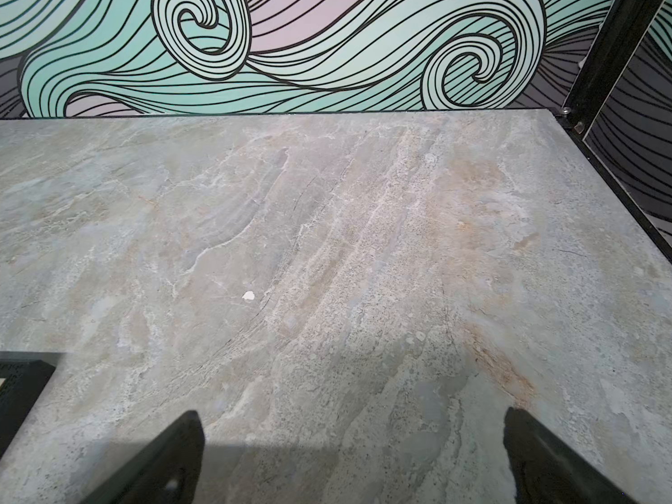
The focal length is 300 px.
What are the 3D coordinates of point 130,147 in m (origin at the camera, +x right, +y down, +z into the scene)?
(-0.231, -0.111, 0.358)

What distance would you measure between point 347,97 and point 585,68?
0.30m

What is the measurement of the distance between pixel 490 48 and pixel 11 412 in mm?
520

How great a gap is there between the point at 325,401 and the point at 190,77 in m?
0.42

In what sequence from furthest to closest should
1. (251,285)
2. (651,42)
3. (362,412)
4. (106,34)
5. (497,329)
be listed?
(106,34), (651,42), (251,285), (497,329), (362,412)

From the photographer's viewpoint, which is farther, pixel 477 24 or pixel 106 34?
pixel 106 34

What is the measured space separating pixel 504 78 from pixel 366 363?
1.293ft

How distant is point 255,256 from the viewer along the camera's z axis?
0.807ft

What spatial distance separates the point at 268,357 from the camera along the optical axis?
0.635ft

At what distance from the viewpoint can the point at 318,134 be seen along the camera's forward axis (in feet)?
1.16

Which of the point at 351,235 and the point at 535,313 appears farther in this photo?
the point at 351,235

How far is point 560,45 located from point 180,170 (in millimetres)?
461

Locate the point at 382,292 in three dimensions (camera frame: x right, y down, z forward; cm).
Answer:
(3.5, 2.7, 21.7)

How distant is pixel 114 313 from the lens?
222 mm

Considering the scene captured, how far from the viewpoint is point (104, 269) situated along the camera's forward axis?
0.813ft

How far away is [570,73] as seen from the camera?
1.227 feet

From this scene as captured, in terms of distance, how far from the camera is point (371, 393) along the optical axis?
176 millimetres

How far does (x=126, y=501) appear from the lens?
64 millimetres

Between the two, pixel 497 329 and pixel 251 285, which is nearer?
pixel 497 329

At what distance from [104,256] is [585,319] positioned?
36.0cm

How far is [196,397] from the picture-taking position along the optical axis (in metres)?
0.18

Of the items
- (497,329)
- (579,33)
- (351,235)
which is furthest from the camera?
(579,33)

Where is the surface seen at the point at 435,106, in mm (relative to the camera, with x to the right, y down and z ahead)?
(139, -188, 414)
